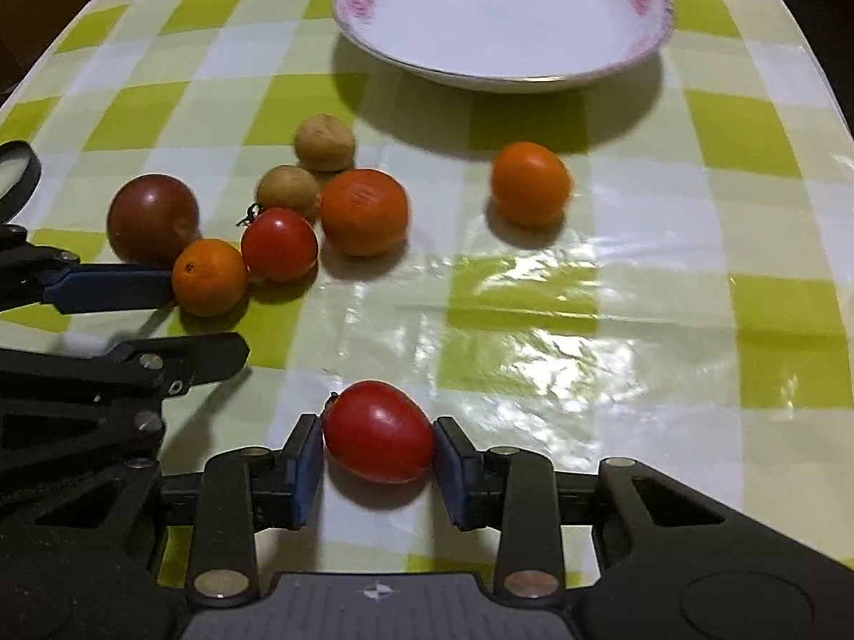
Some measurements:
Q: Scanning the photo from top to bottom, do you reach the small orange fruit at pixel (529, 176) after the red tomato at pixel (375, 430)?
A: no
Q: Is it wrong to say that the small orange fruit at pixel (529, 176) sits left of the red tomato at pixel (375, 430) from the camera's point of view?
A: yes
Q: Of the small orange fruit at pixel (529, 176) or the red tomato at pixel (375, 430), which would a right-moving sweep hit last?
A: the small orange fruit
